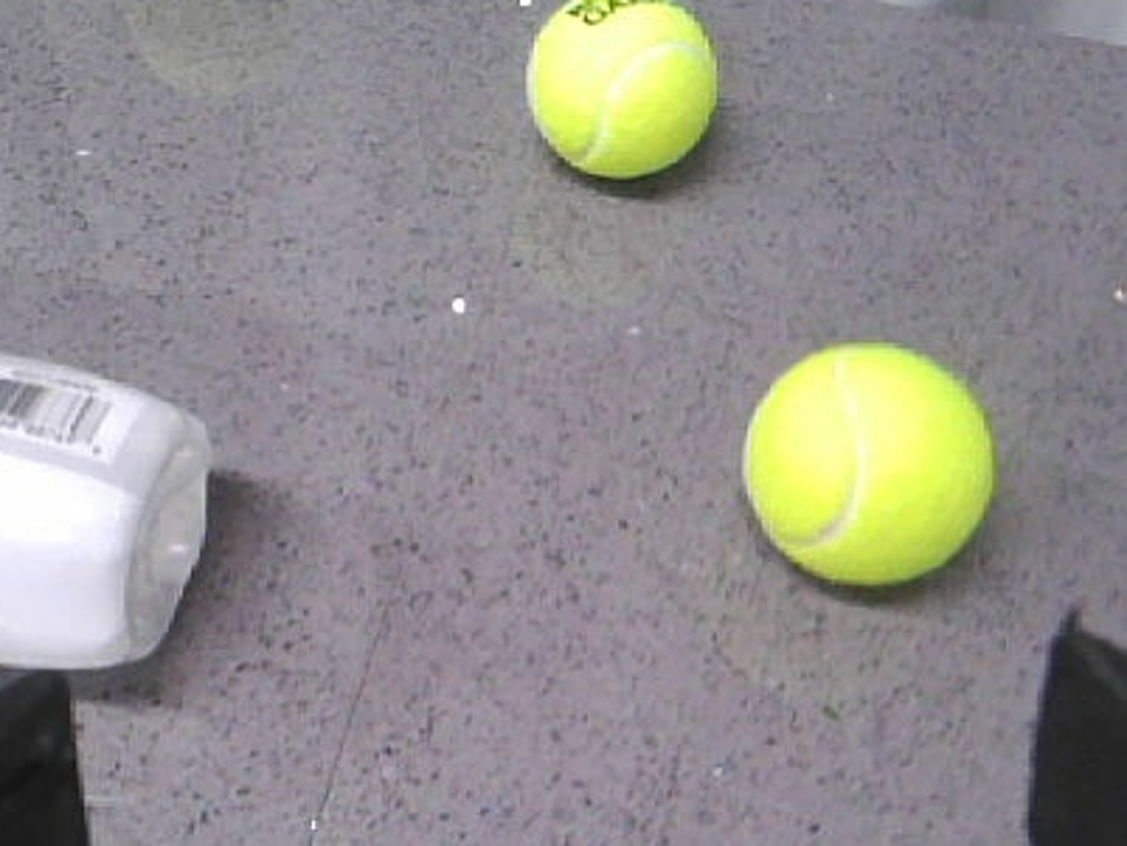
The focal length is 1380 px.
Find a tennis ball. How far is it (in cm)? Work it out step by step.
Location: (869, 470)
Edges: (743, 465), (993, 465)
Size in the image = 993 - 743 = 250 px
True size ≈ 6.7 cm
Depth = focal length * true size / size in the image = 1380 * 6.7 / 250 = 37.0 cm
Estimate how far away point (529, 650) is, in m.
0.38
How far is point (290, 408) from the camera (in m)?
0.43
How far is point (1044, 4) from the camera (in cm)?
64.6
